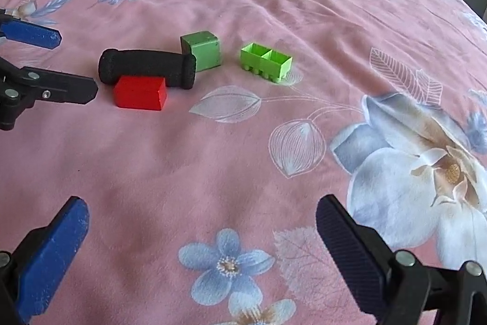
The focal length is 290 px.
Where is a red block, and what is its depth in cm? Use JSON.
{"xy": [141, 91], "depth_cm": 22.4}
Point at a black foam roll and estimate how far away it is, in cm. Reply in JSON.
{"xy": [147, 67], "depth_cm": 23.6}
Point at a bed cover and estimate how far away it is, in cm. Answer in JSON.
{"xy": [344, 3], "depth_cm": 41.4}
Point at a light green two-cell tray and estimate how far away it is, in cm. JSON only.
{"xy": [265, 62], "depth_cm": 24.5}
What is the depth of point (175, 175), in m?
0.179
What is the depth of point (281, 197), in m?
0.165
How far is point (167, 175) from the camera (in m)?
0.179
